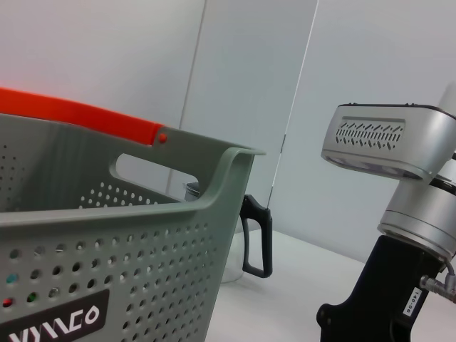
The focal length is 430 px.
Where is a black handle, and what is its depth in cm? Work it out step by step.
Location: (252, 210)
Edges: (256, 201), (256, 276)
Size in pixels = 276 - 201 = 75 px
Real size ~ 10.1 cm
Depth = focal length * real size / size in pixels = 430 * 10.1 / 75 = 57.9 cm
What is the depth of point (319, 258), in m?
0.818
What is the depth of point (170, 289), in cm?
26.9
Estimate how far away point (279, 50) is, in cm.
81.8
